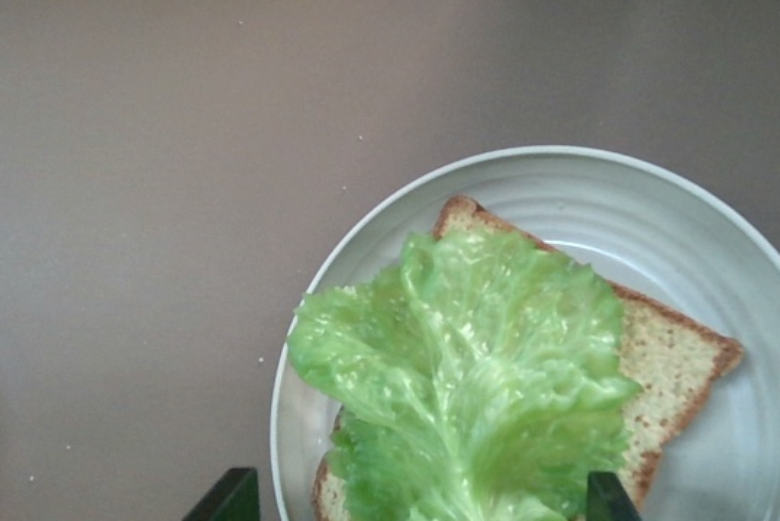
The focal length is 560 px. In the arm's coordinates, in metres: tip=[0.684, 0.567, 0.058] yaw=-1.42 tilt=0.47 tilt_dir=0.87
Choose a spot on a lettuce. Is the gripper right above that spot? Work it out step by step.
Lettuce: pixel (476, 394)
Going straight down, the gripper lands at: (436, 481)
Error right in the image ≈ 0.013 m
Error up in the image ≈ 0.026 m
Image right, in the arm's axes = (cos(yaw), sin(yaw)) = (cos(-1.42), sin(-1.42)) = (0.150, -0.989)
Image up, in the arm's axes = (-sin(yaw), cos(yaw)) = (0.989, 0.150)
Move = error right × image right + error up × image up = 0.013 × (0.150, -0.989) + 0.026 × (0.989, 0.150) = (0.028, -0.009) m
New position = tip + move = (0.684, 0.567) + (0.028, -0.009) = (0.712, 0.558) m
Length of the move = √(0.028² + (-0.009)²) = 0.029 m
Lined up (within 0.02 m)? 0.029 ≥ 0.02, so no
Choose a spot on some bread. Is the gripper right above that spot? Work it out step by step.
Bread: pixel (674, 363)
Going straight down, the gripper lands at: (436, 481)
Error right in the image ≈ 0.073 m
Error up in the image ≈ 0.034 m
Image right, in the arm's axes = (cos(yaw), sin(yaw)) = (cos(-1.42), sin(-1.42)) = (0.150, -0.989)
Image up, in the arm's axes = (-sin(yaw), cos(yaw)) = (0.989, 0.150)
Move = error right × image right + error up × image up = 0.073 × (0.150, -0.989) + 0.034 × (0.989, 0.150) = (0.045, -0.067) m
New position = tip + move = (0.684, 0.567) + (0.045, -0.067) = (0.729, 0.500) m
Length of the move = √(0.045² + (-0.067)²) = 0.081 m
Lined up (within 0.02 m)? 0.081 ≥ 0.02, so no
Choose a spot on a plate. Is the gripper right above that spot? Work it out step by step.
Plate: pixel (757, 488)
Going straight down, the gripper lands at: (436, 481)
Error right in the image ≈ 0.094 m
Error up in the image ≈ -0.005 m
Image right, in the arm's axes = (cos(yaw), sin(yaw)) = (cos(-1.42), sin(-1.42)) = (0.150, -0.989)
Image up, in the arm's axes = (-sin(yaw), cos(yaw)) = (0.989, 0.150)
Move = error right × image right + error up × image up = 0.094 × (0.150, -0.989) + (-0.005) × (0.989, 0.150) = (0.009, -0.094) m
New position = tip + move = (0.684, 0.567) + (0.009, -0.094) = (0.693, 0.473) m
Length of the move = √(0.009² + (-0.094)²) = 0.094 m
Lined up (within 0.02 m)? 0.094 ≥ 0.02, so no
